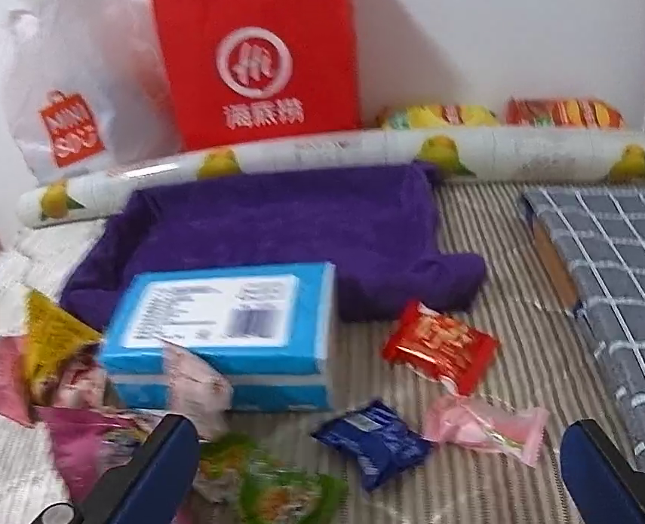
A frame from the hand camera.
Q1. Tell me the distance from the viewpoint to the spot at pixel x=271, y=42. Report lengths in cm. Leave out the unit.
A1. 48

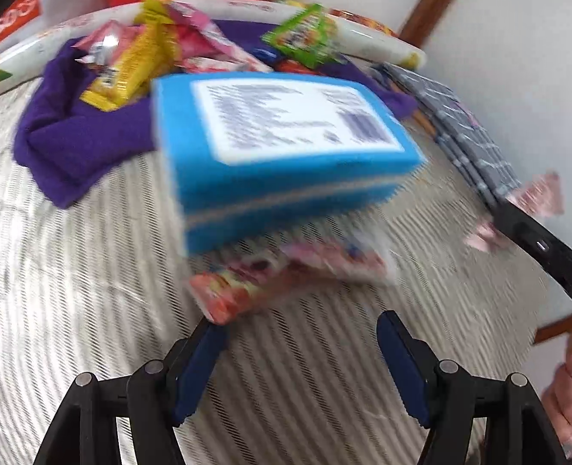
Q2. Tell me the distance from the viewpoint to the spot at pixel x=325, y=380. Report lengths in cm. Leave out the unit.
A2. 12

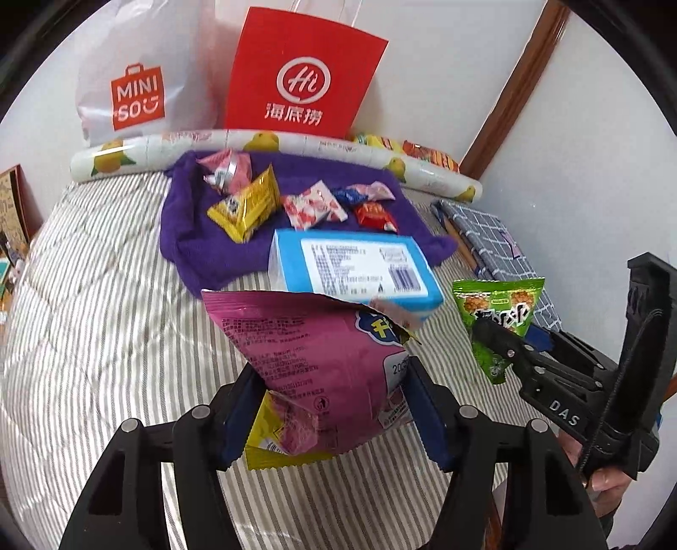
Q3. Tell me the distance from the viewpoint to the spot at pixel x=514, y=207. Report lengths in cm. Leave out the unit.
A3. 59

